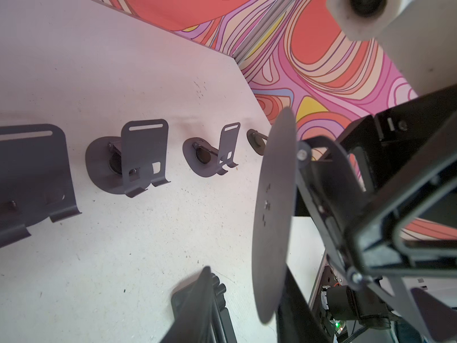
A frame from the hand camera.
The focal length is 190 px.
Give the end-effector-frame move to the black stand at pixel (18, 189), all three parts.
Left by 6.9 inches, up by 0.2 inches and forward by 2.6 inches.
